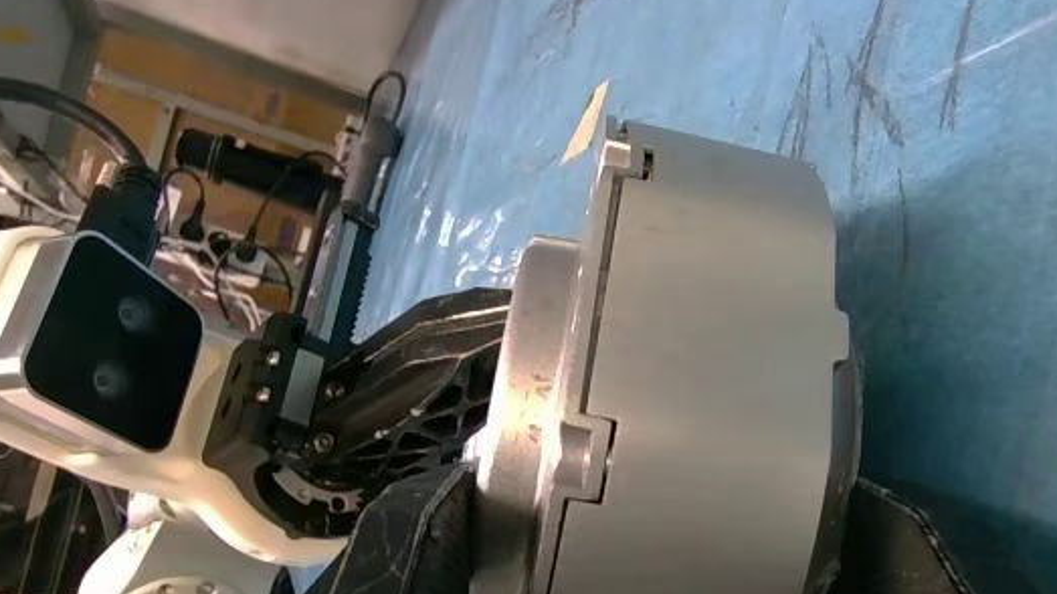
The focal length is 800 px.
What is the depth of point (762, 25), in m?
0.166
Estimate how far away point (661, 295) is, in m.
0.088
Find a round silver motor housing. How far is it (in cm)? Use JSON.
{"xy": [671, 437], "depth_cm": 8.0}
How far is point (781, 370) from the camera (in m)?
0.084
